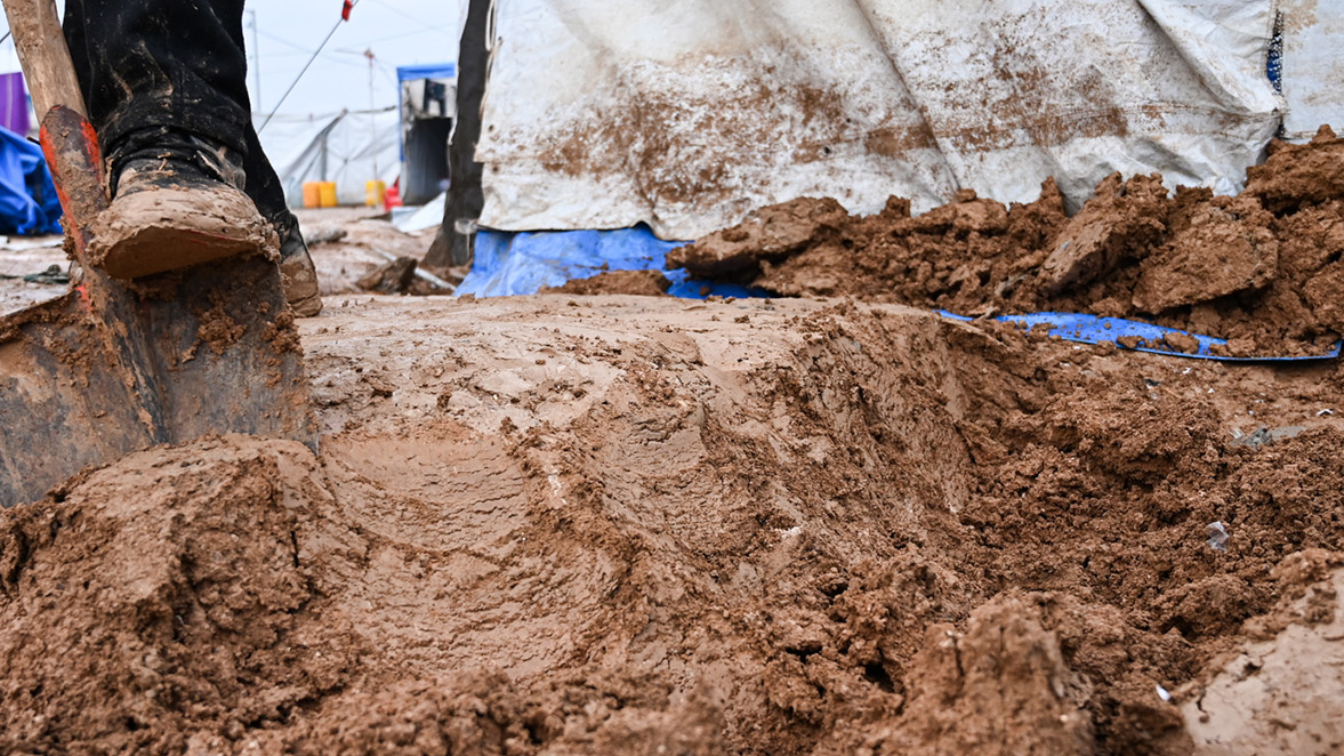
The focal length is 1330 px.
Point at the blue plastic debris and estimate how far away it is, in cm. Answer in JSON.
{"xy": [1140, 336], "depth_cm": 147.4}
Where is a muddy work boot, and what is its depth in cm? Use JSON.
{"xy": [175, 217], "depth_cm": 94.7}
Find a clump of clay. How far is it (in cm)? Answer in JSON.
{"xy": [990, 752], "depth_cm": 74.5}
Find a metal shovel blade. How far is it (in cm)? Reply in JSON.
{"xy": [134, 372], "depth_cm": 102.4}
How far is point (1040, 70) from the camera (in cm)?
181.2
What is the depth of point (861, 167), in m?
1.954
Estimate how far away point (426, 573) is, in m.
0.920
